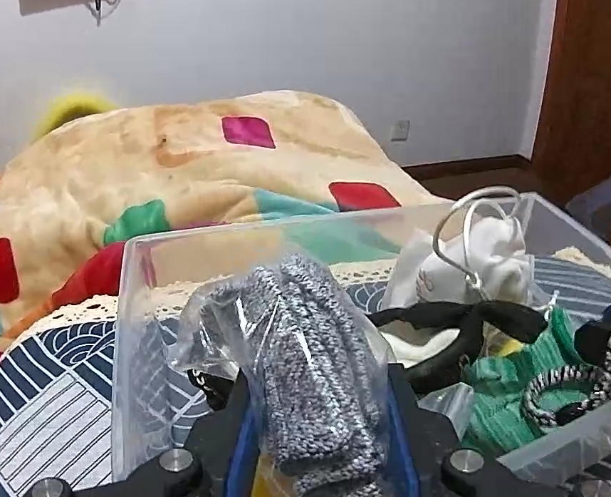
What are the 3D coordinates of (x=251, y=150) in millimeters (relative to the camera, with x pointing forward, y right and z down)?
(647, -81, -147)

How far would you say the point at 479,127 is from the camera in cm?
199.0

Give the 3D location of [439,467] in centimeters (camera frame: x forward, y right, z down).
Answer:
(7.5, 2.6, 4.3)

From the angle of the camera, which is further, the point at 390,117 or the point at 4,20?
the point at 390,117

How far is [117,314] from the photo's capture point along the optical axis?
155 millimetres

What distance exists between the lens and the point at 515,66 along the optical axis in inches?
74.21

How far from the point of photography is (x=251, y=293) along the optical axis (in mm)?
120

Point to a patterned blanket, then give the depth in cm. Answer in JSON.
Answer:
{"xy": [182, 164], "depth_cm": 60.8}

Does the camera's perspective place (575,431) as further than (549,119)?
No

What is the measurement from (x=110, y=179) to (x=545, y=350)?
58.7cm

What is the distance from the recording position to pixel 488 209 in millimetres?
208

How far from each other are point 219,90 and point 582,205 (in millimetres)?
1478

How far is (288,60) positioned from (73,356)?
4.716 ft

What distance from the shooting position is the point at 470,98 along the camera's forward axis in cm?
187.2

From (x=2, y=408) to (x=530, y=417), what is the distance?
0.857 ft

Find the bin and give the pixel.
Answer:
(154, 264)

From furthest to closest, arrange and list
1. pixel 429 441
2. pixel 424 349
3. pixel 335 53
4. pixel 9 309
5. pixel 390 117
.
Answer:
pixel 390 117 > pixel 335 53 > pixel 9 309 > pixel 424 349 > pixel 429 441

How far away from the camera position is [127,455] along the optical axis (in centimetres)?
10.6

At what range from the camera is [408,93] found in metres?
1.732

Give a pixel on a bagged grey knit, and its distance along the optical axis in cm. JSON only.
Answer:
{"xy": [303, 349], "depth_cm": 11.2}
